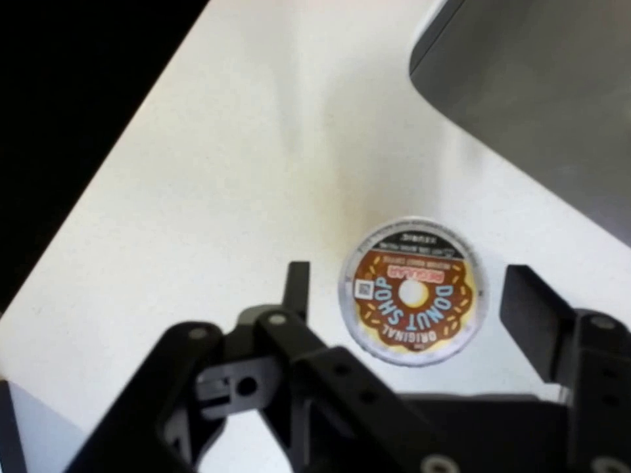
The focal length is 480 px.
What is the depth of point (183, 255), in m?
0.211
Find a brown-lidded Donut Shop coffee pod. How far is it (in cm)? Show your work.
Pixel: (411, 291)
Opposite edges: (361, 242), (464, 345)
Apparent span = √((464 - 361)² + (345 - 242)²) = 146 px
True span ≈ 4.7 cm
Depth = focal length · true span / apparent span = 480 · 4.7 / 146 = 15.5 cm
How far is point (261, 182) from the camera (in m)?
0.207
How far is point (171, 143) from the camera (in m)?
0.209
